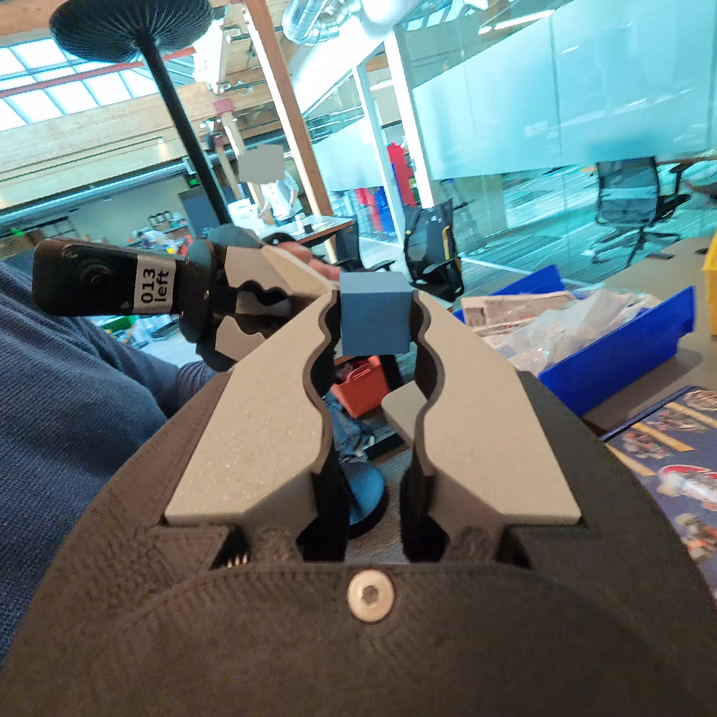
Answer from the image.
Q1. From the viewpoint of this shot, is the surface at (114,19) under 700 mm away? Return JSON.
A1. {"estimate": false}

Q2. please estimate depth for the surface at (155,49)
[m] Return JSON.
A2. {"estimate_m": 1.027}

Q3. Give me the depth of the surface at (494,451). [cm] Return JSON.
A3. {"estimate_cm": 7.4}

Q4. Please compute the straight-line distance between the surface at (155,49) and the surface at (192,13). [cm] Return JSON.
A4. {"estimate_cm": 14.6}

